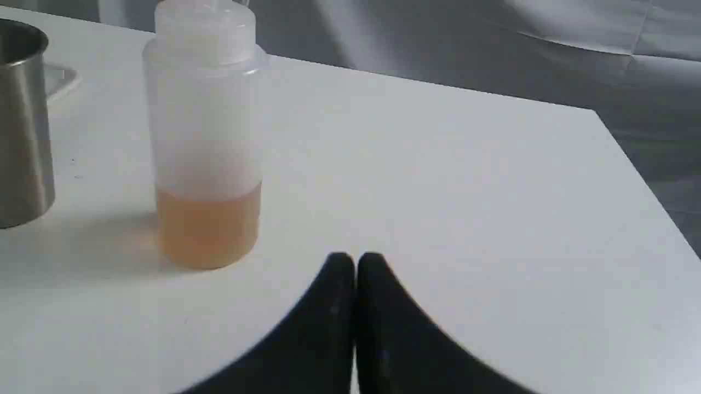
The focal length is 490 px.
Tell me the distance from the viewpoint to the steel cup located at (21, 125). Answer in centimeters. Roughly is fine.
31 centimetres.
Tell me the distance from the viewpoint to the squeeze bottle located at (205, 152). Answer in centimeters. Roughly is fine.
29 centimetres.
Tell me the distance from the viewpoint to point (322, 234). Answer in centimeters. Roughly is fine.
40 centimetres.
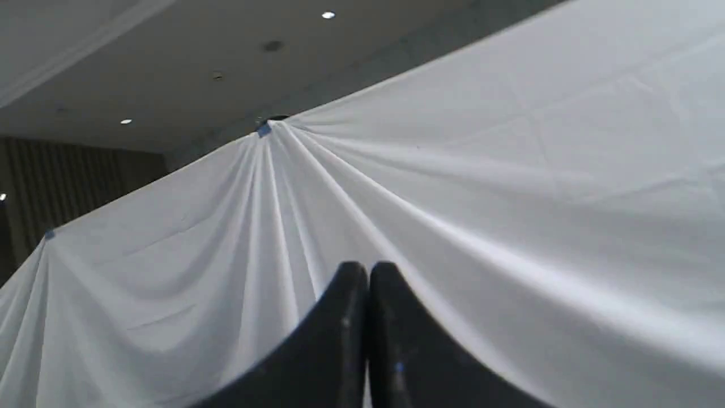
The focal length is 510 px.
Tell me the distance from the viewpoint to point (397, 337). Answer in centimeters. Roughly is fine.
8 centimetres.
Tell me the distance from the viewpoint to point (294, 378). Answer in centimeters. Roughly is fine.
7 centimetres.
Tell me the distance from the viewpoint to point (466, 385). Answer in centimeters. Roughly is fine.
7 centimetres.
